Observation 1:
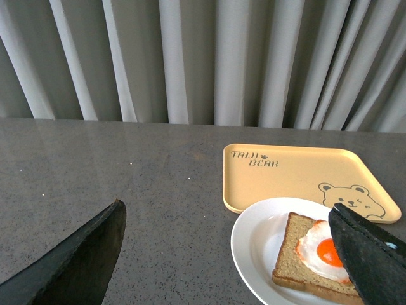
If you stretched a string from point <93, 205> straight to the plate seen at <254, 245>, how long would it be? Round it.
roughly 11 inches
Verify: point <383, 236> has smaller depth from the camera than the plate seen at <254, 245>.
yes
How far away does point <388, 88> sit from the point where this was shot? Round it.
25 inches or so.
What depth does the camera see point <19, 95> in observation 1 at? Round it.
Point <19, 95> in observation 1 sits about 29 inches away.
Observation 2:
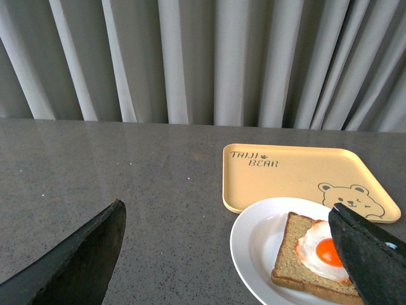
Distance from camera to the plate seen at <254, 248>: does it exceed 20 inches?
no
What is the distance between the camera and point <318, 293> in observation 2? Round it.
12 inches or so.
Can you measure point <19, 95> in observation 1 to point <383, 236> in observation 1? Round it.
Around 36 inches, point to point.
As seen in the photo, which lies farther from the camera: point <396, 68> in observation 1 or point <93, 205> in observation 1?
The farther one is point <396, 68> in observation 1.
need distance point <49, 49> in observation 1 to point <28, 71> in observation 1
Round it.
~3 inches
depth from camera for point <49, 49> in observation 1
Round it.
26 inches, roughly.
